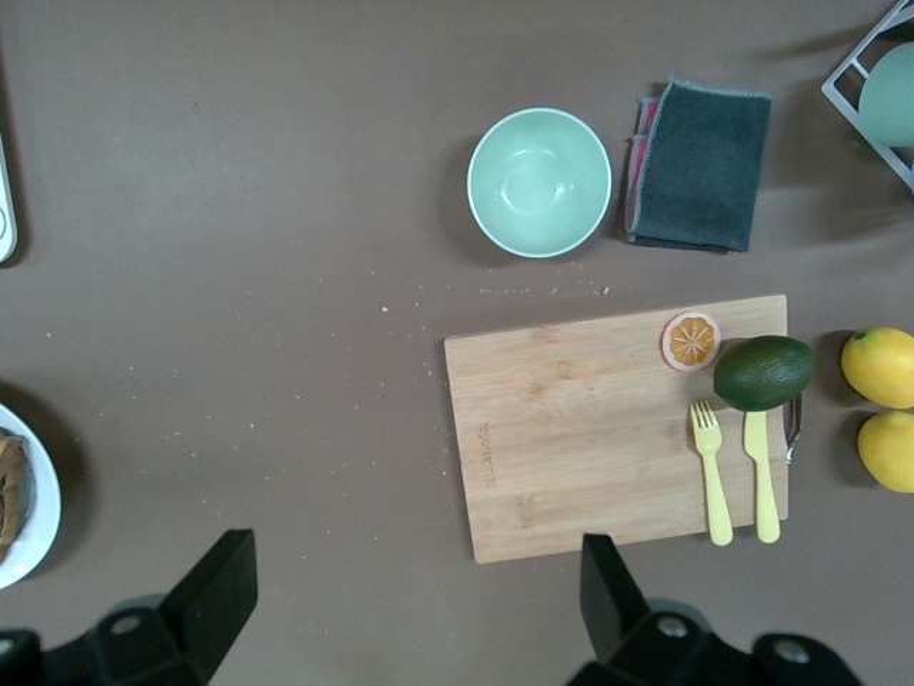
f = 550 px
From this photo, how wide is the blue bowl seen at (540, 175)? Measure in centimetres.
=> approx. 11.9 cm
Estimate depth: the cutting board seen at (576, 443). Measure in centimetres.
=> approx. 54.2 cm
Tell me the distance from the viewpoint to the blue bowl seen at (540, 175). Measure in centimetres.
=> approx. 49.3 cm
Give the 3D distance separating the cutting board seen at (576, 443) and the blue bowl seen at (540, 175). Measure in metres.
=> approx. 0.257 m
